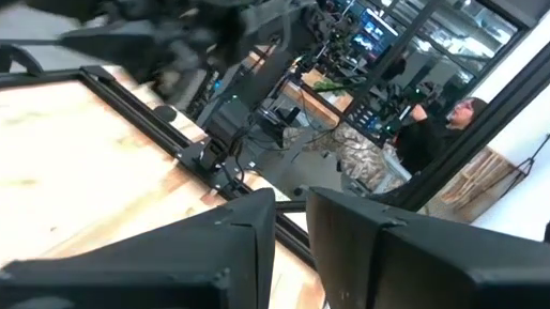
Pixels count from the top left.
Q1. What depth would a depth sensor at the camera report for the spot at column 67, row 249? A rough figure will do. Don't use digits.
A1. four hundred sixty-one millimetres

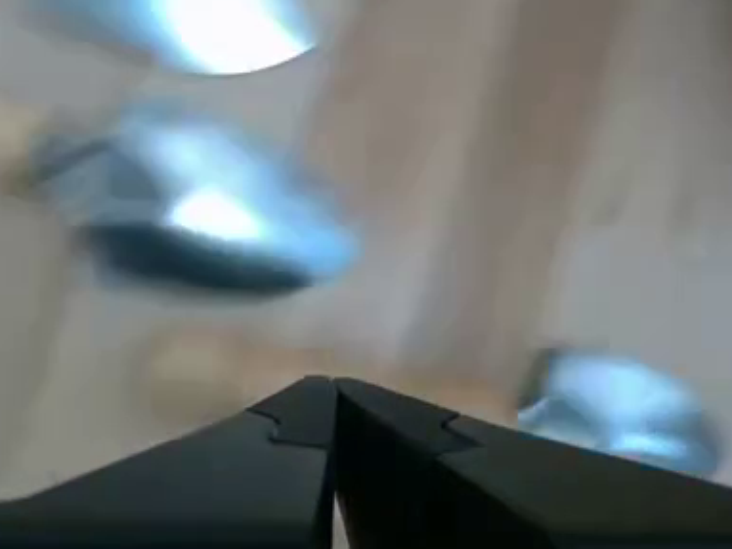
Q2. What depth would a depth sensor at the camera report for the spot at column 341, row 404? A rough figure will do. Don't use digits.
A2. eighty-five millimetres

